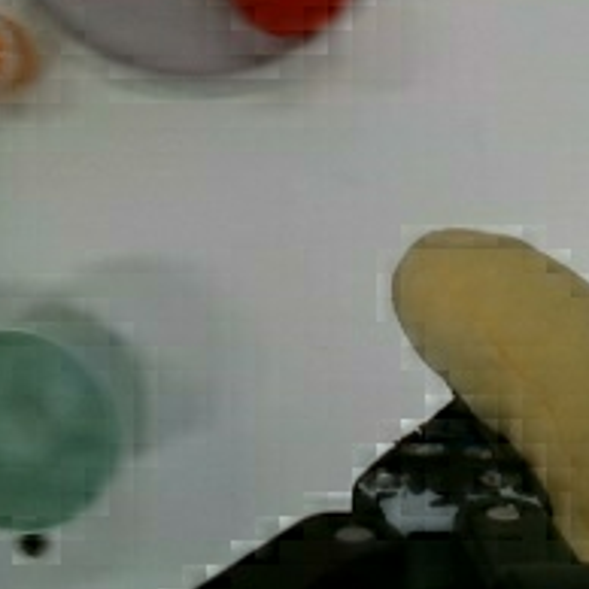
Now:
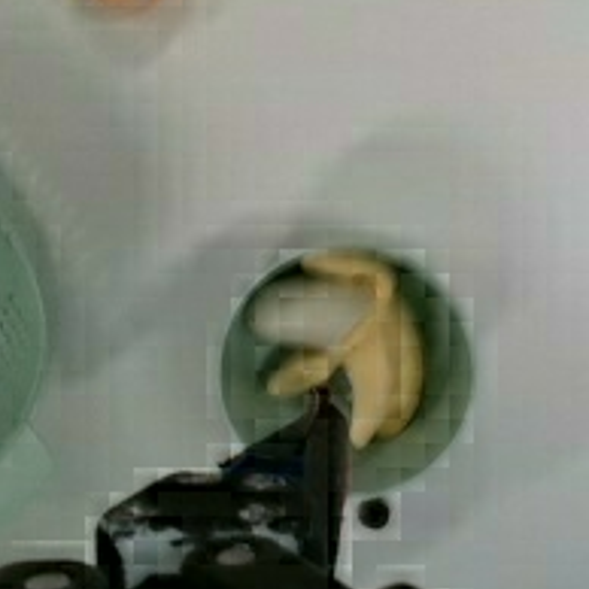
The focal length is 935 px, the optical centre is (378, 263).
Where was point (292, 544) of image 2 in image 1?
on the gripper
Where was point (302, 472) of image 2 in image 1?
on the gripper
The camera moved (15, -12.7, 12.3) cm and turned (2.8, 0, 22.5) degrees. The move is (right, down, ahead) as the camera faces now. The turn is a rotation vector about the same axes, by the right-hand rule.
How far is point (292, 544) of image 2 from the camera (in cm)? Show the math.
In image 1: it moves with the camera, so can't triangulate
Depth by eye ≈ 10.7 cm
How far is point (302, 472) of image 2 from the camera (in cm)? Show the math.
In image 1: it moves with the camera, so can't triangulate
Depth by eye ≈ 12.4 cm
